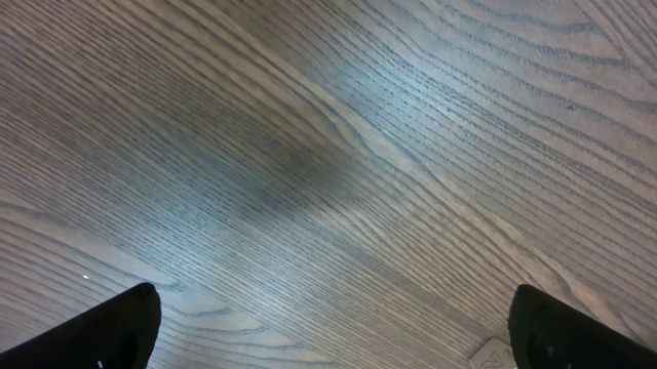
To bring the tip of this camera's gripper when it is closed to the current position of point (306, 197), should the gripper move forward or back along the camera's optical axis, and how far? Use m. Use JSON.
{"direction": "forward", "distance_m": 0.119}

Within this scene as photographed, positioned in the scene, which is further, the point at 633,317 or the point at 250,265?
the point at 633,317

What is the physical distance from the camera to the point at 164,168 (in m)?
0.201

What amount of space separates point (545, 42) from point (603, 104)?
0.058 m

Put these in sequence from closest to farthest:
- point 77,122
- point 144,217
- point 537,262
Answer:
point 77,122 < point 144,217 < point 537,262

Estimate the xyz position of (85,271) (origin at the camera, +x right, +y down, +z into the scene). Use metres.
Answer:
(-0.163, 0.057, 0.220)

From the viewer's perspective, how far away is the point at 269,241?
8.75 inches

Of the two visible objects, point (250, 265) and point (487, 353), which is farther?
point (487, 353)

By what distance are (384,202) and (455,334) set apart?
130 millimetres

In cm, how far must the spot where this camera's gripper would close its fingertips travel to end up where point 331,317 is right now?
16.4

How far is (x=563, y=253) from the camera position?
24.2 centimetres

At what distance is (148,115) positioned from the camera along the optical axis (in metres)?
0.191

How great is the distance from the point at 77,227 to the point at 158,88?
0.106 m

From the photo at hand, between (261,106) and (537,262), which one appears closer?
(261,106)

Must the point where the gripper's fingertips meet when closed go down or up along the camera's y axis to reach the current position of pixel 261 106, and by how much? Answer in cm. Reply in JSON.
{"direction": "up", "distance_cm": 8.0}

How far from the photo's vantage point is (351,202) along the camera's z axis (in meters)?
0.218

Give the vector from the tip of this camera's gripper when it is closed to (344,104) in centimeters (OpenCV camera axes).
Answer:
(0.9, -8.2, 10.2)

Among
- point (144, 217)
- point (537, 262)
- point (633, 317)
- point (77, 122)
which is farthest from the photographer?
point (633, 317)

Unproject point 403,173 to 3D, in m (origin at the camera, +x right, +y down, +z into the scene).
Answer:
(0.047, -0.008, 0.214)

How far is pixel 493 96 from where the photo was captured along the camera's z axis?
0.662 ft

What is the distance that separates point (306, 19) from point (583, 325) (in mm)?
177

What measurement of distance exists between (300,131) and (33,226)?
0.178 metres

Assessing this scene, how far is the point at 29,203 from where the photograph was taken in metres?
0.202

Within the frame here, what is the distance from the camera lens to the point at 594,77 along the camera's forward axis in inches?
7.96

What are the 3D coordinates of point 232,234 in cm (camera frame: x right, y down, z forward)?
(-6.4, 3.2, 21.9)

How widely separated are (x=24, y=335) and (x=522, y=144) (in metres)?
0.364

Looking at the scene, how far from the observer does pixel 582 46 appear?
19.6cm
